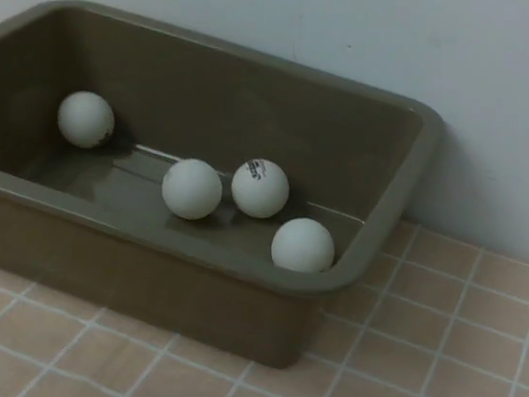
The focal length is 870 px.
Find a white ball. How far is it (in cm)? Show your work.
Pixel: (300, 239)
Opposite edges: (271, 245), (333, 245)
Apparent size = 333 - 271 = 62 px
Actual size: about 3.9 cm
Depth = focal length * actual size / apparent size = 870 * 3.9 / 62 = 54.7 cm
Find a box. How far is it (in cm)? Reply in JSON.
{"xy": [39, 206], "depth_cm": 44.4}
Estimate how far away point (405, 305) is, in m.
0.560
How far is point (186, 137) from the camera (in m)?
0.645
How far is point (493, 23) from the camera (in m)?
0.540
